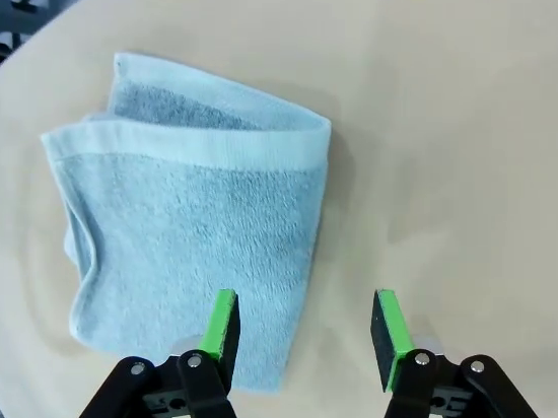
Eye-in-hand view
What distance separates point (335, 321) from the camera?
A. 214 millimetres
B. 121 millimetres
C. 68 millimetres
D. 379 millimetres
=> A
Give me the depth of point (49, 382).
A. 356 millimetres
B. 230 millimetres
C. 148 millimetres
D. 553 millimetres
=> A
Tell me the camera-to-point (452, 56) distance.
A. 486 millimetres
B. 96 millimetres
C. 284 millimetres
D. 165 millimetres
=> D
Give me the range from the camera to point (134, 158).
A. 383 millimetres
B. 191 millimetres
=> B
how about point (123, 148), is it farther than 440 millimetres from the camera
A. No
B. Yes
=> A
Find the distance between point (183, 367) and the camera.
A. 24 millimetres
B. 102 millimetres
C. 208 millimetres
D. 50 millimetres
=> B
